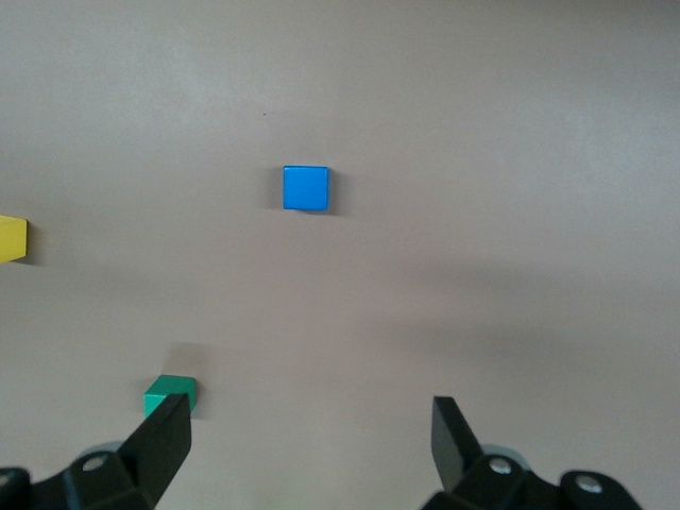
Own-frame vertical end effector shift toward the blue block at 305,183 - up
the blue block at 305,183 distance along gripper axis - 315 mm
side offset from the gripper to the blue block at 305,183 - left 28 mm
